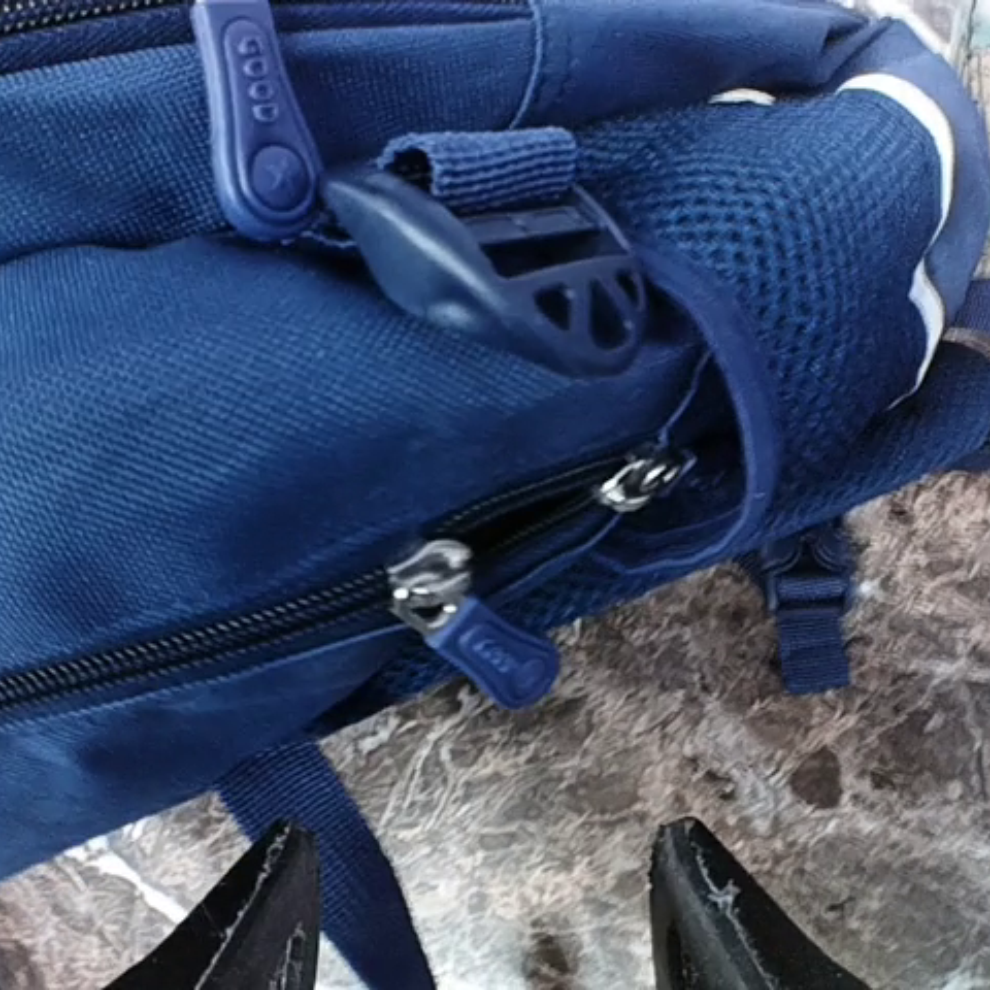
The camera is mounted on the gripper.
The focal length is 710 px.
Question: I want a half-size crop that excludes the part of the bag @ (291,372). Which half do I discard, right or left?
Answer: left

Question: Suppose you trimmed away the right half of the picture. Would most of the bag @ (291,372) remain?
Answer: yes

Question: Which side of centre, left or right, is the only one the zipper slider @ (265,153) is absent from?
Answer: right

